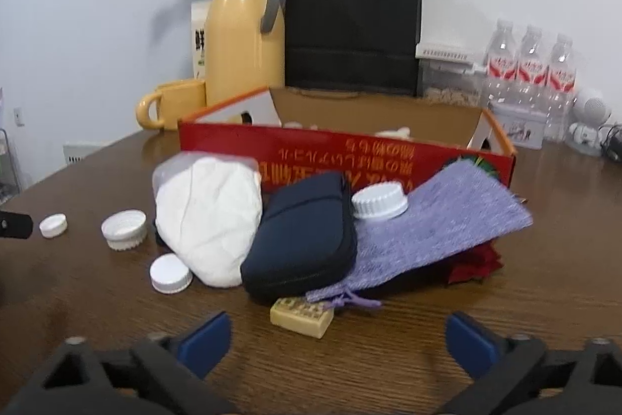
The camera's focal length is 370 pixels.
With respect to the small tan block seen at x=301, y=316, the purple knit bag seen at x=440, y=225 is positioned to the right in the frame.
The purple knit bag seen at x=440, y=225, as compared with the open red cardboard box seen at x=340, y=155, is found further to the right in the image.
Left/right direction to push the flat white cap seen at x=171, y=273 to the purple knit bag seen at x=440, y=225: right.
